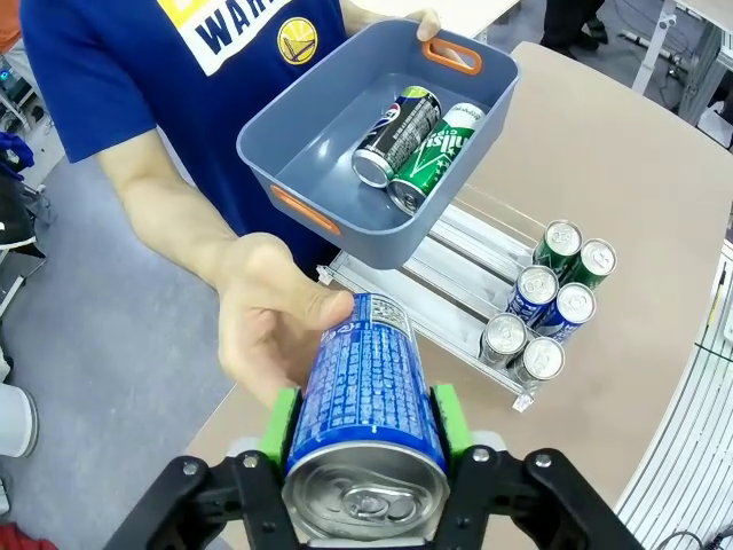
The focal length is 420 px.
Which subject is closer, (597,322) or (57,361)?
(597,322)

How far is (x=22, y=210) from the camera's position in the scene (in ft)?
5.423

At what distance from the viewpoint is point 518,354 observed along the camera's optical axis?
496 millimetres

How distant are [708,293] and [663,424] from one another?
0.260 m

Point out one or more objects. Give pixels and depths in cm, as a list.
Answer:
- black can [395,136]: 39.1 cm
- tub [304,160]: 43.9 cm
- blue can [367,395]: 11.7 cm
- green can [435,155]: 38.0 cm

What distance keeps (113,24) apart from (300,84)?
0.211 meters

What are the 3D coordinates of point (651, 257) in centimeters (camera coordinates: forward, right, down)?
(59.9, 49.2, -3.6)

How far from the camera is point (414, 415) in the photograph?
0.113 metres

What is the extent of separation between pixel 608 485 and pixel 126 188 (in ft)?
2.451

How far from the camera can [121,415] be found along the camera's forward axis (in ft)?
5.058

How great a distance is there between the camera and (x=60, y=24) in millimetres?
262

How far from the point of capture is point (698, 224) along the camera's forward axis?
1.980 feet

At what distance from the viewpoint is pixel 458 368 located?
1.933ft

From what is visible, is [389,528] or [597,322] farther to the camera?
[597,322]

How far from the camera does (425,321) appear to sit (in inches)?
24.34

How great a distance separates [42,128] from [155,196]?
3.289 m

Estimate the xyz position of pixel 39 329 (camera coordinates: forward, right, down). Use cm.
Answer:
(178.5, -184.9, 29.0)

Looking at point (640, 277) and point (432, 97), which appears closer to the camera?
point (432, 97)
